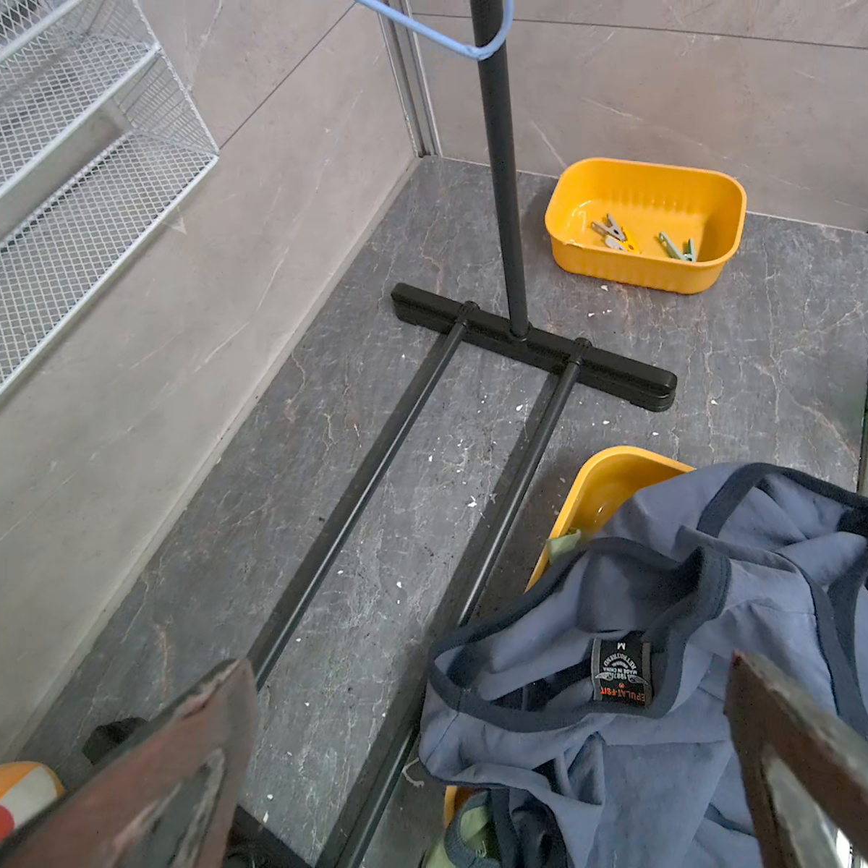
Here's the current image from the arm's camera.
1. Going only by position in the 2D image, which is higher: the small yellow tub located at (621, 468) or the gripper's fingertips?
the small yellow tub located at (621, 468)
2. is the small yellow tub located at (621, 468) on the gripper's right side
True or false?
true
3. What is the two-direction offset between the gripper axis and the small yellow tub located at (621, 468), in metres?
0.14 metres right, 0.18 metres down
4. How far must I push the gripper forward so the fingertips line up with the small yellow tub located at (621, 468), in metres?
0.36 metres
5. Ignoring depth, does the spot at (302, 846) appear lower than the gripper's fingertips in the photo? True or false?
true
